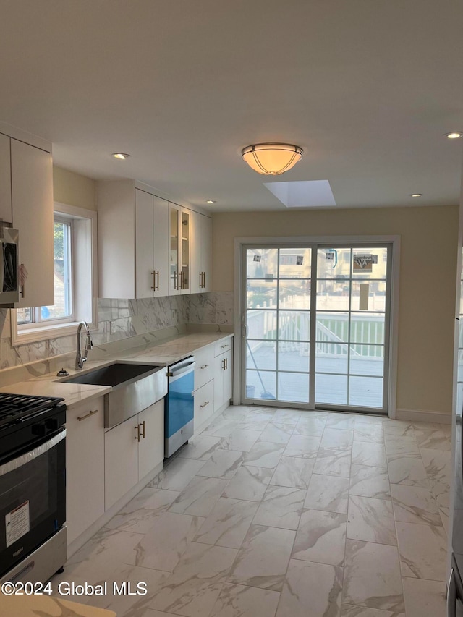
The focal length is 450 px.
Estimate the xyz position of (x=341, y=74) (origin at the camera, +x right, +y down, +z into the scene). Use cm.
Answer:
(42, -90, 175)

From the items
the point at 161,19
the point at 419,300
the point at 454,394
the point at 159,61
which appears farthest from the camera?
the point at 419,300

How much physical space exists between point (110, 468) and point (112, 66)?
225 cm

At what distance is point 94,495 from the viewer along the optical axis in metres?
2.68

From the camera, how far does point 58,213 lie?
332cm

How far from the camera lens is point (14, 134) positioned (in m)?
2.43

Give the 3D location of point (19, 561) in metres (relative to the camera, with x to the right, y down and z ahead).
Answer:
(-0.96, 1.14, 2.06)

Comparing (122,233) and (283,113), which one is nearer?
(283,113)

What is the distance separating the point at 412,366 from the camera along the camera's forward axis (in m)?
4.98

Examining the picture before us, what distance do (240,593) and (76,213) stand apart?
274cm

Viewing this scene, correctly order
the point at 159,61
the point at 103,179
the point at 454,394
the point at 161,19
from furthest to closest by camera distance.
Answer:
the point at 103,179 > the point at 454,394 > the point at 159,61 > the point at 161,19

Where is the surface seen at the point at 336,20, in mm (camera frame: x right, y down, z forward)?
(319, -878, 1387)

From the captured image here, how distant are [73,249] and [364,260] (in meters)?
3.12

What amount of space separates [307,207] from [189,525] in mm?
3437

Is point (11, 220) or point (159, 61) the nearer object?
point (159, 61)

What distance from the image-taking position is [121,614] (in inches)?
83.0

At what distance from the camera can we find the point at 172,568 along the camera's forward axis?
2.45 m

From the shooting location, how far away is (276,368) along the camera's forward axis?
17.9 ft

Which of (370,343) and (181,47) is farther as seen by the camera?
(370,343)

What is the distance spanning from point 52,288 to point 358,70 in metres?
2.07

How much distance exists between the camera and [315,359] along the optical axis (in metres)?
5.33

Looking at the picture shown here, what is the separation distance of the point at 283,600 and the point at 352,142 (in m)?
2.45

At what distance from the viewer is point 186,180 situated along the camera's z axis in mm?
3699
